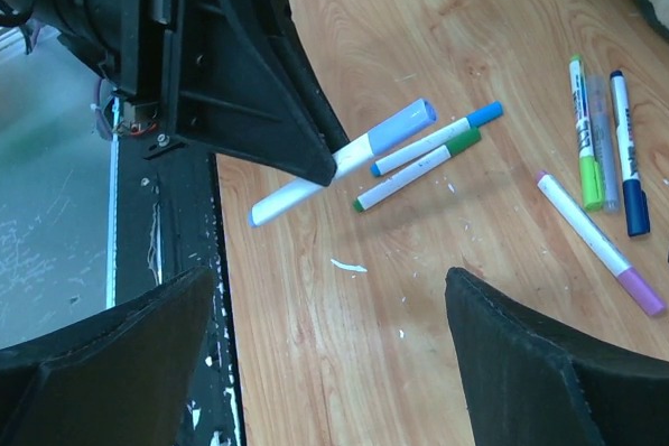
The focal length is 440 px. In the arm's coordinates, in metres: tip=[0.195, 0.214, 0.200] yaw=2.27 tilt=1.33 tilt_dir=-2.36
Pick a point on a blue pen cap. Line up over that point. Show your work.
Blue pen cap: at (418, 115)
Spot straight below the gripper: (414, 361)
Gap right in the image ≈ 0.034 m
Gap up in the image ≈ 0.069 m
Image right, in the arm's axes = (cos(yaw), sin(yaw)) = (cos(2.27), sin(2.27)) = (-0.644, 0.765)
Image up, in the arm's axes = (-sin(yaw), cos(yaw)) = (-0.765, -0.644)
Move = gap right × image right + gap up × image up = 0.034 × (-0.644, 0.765) + 0.069 × (-0.765, -0.644) = (-0.075, -0.018) m
New position = tip + move = (0.195, 0.214) + (-0.075, -0.018) = (0.120, 0.196) m
Length of the move = √((-0.075)² + (-0.018)²) = 0.077 m
Lined up before the move (within 0.02 m)? 0.077 ≥ 0.02, so no
